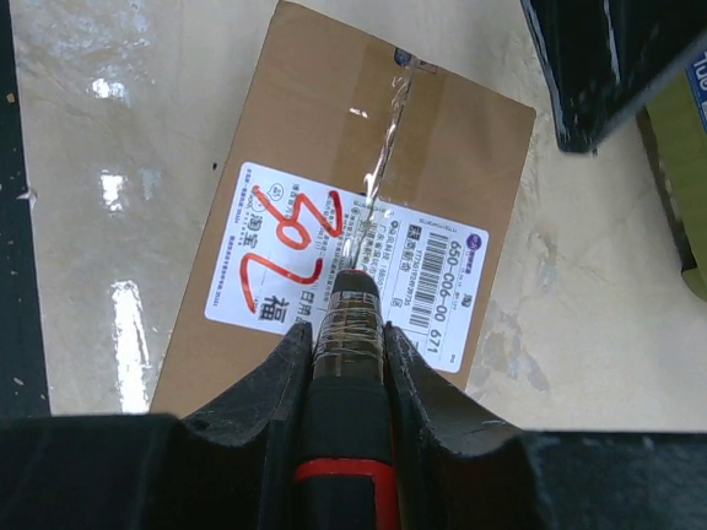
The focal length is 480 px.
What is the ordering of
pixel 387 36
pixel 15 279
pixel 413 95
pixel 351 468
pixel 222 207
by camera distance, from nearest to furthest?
pixel 351 468 < pixel 222 207 < pixel 413 95 < pixel 15 279 < pixel 387 36

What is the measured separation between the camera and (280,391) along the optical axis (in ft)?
0.30

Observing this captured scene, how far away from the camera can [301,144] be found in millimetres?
231

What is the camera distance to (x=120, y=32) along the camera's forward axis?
30.4 centimetres

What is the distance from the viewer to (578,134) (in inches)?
7.26

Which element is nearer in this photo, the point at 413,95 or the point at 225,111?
the point at 413,95

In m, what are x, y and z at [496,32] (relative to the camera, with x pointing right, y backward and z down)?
(0.107, -0.362, -0.173)

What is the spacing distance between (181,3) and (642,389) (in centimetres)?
44.0

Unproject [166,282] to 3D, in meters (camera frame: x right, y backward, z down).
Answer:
(-0.118, -0.305, 0.011)

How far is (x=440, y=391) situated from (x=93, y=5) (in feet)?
1.09

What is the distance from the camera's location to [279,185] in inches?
8.99

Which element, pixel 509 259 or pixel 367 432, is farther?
pixel 509 259

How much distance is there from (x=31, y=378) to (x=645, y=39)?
0.35 m

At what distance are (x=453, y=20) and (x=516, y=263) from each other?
0.603ft

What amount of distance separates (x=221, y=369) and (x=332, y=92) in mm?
142

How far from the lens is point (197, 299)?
0.718 feet

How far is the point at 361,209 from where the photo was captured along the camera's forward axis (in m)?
0.24

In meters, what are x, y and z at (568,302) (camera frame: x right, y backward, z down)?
(0.165, -0.368, 0.029)

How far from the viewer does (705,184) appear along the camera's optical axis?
0.34m

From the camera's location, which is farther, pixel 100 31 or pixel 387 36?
pixel 387 36

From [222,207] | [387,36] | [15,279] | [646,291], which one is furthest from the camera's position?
[646,291]

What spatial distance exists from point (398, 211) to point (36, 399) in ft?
0.80

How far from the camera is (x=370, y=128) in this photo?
0.24 m
